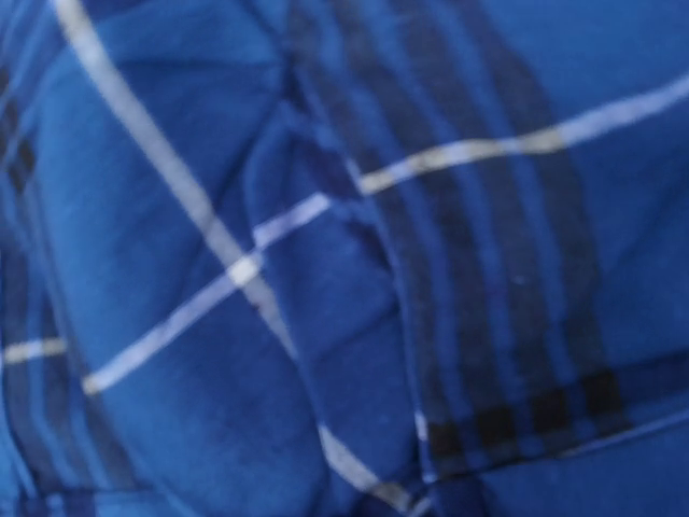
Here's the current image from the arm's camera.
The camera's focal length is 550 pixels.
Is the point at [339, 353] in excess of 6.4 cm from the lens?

yes

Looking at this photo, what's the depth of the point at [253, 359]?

roughly 11.4 cm

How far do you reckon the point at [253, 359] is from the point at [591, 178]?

roughly 7.8 cm

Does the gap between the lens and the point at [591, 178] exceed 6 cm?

yes

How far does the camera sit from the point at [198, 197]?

roughly 11.9 cm

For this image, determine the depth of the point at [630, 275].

roughly 9.9 cm

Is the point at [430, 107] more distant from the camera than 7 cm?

yes

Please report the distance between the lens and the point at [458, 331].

roughly 10.5 cm

